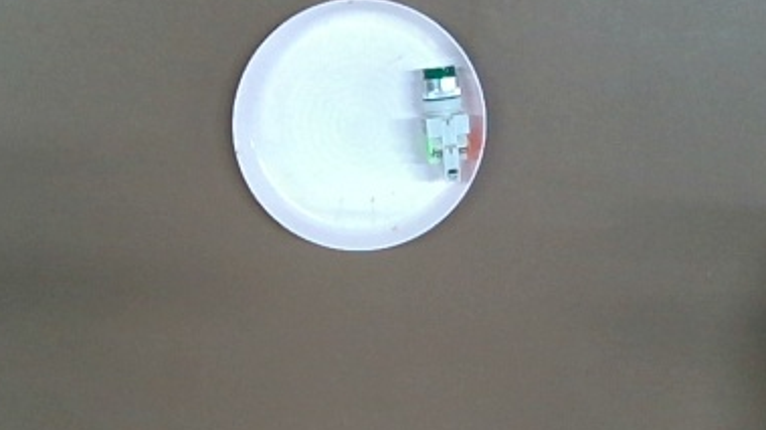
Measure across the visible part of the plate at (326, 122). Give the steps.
Actual size ~ 18.5 cm
Opposite edges: (233, 124), (486, 124)
Apparent size = 486 - 233 = 253 px
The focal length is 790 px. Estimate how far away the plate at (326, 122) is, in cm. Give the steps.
Depth = focal length * actual size / apparent size = 790 * 18.5 / 253 = 57.8 cm
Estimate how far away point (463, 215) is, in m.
0.602
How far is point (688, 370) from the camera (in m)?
0.630
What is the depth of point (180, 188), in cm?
59.3
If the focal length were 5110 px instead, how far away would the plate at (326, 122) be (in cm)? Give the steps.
Depth = focal length * actual size / apparent size = 5110 * 18.5 / 253 = 373.7 cm
